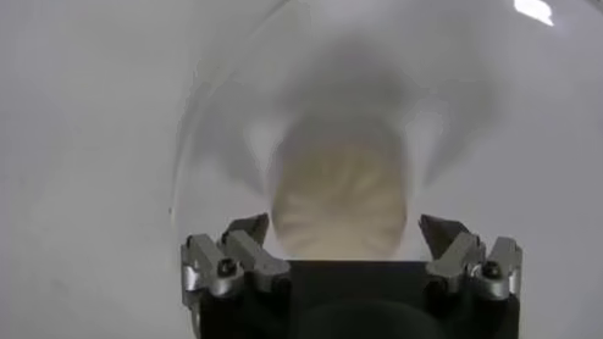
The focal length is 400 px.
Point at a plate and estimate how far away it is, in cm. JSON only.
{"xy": [541, 121], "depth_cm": 25.9}
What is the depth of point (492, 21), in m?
0.246
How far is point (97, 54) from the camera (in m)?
0.249
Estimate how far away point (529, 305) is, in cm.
26.3
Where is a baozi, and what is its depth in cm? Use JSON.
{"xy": [338, 189], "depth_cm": 24.2}
